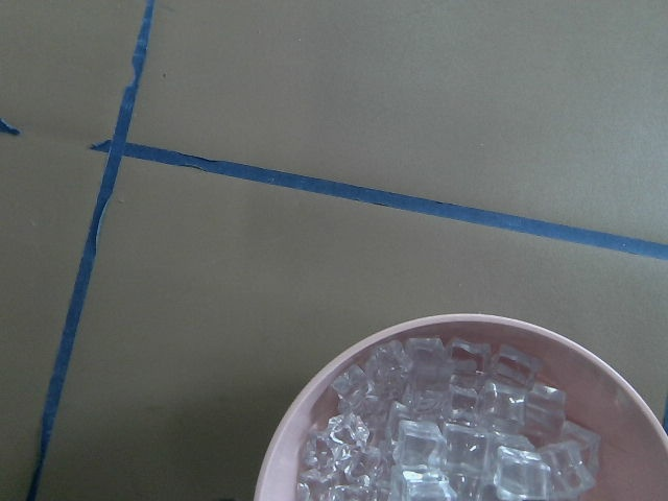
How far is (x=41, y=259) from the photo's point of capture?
1.119ft

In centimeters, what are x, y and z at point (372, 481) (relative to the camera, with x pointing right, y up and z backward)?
(2.1, -13.0, -26.9)

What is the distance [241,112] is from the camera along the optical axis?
343 millimetres

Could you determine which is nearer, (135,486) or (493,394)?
(493,394)

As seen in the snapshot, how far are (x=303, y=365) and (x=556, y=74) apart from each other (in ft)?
0.87

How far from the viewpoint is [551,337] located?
225mm

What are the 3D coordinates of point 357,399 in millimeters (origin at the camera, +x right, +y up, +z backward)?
(13, -85, -273)

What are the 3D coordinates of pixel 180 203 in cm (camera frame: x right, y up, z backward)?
(-10.9, 3.2, -34.0)

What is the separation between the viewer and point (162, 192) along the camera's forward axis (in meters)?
0.34

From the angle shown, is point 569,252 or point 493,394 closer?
point 493,394

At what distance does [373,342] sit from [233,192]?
164mm

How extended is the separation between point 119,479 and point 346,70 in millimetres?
322

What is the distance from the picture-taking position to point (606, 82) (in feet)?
1.09

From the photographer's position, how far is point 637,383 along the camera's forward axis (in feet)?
1.03

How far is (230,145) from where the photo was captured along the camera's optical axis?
34.1cm

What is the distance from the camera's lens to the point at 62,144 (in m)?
0.35

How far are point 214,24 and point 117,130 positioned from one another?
0.341ft

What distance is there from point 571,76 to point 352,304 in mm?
219

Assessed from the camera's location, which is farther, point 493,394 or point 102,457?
point 102,457

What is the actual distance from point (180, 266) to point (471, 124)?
22.5cm

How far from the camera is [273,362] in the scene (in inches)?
12.88
